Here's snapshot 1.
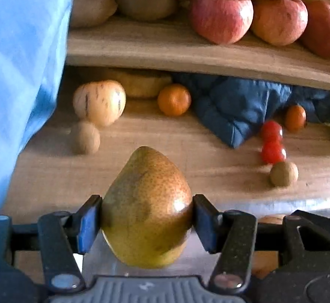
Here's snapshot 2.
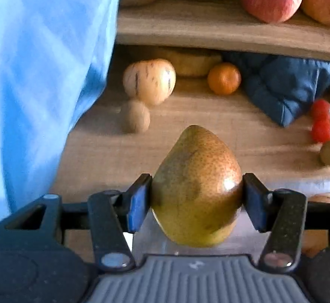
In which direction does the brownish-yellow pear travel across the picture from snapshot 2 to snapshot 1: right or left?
left
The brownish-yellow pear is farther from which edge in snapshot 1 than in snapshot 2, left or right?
right
